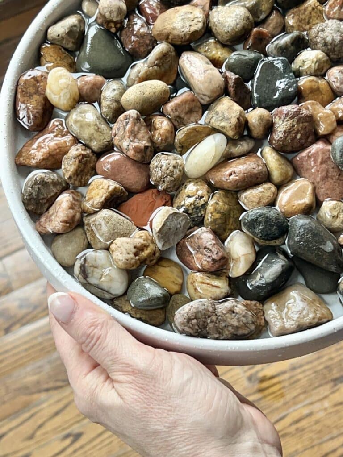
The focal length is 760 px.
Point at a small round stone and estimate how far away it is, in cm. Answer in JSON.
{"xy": [69, 246], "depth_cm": 38.9}
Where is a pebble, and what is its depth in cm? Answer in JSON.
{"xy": [220, 319], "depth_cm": 36.9}
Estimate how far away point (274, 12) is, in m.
0.419
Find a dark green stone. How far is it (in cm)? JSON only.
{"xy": [102, 54], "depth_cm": 40.9}
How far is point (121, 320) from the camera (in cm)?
37.2
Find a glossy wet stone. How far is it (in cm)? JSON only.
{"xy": [295, 310], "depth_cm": 37.5}
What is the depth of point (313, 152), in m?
0.392
